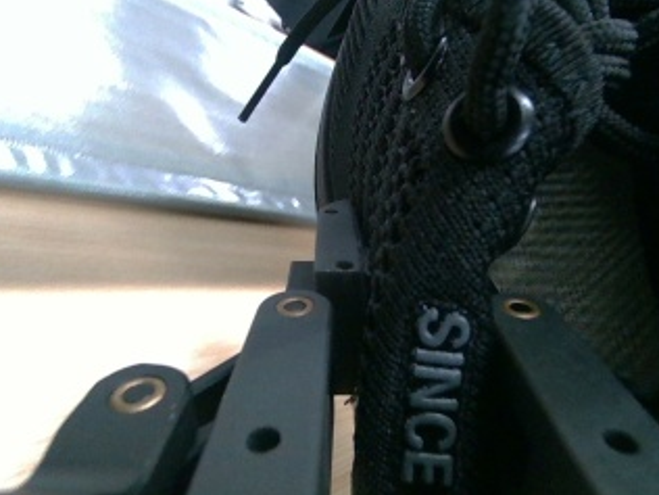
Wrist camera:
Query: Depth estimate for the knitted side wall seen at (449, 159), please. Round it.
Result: 0.07m
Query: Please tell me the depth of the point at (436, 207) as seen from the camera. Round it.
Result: 0.07m
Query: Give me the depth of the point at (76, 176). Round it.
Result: 0.25m
